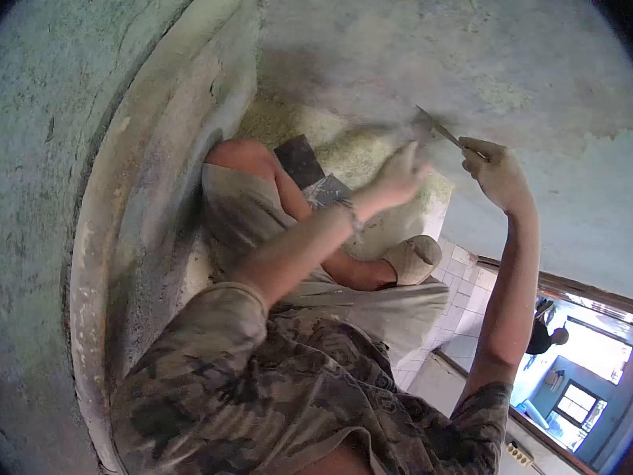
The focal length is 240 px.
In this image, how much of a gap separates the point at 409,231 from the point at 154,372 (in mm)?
609

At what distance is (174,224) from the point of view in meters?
0.33

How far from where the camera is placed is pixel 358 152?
0.56 metres

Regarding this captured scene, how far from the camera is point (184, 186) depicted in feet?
1.04

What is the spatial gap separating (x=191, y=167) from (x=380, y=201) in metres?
0.28

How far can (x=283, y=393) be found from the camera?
0.18 metres

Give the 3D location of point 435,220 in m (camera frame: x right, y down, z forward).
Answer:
(0.334, -0.049, 0.625)

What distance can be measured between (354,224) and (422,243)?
29.1 cm

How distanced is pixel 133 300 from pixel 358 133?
56.0 centimetres

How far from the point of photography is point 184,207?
1.157 ft

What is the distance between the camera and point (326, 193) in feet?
1.79

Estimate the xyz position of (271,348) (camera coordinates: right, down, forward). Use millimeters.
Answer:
(-56, 139, 280)

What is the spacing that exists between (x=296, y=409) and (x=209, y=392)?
7.3 centimetres

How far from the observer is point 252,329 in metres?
0.23

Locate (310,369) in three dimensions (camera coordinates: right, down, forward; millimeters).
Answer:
(-5, 132, 220)

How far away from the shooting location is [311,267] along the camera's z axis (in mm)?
342

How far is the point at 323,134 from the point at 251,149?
8.77 inches

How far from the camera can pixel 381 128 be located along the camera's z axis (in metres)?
0.50
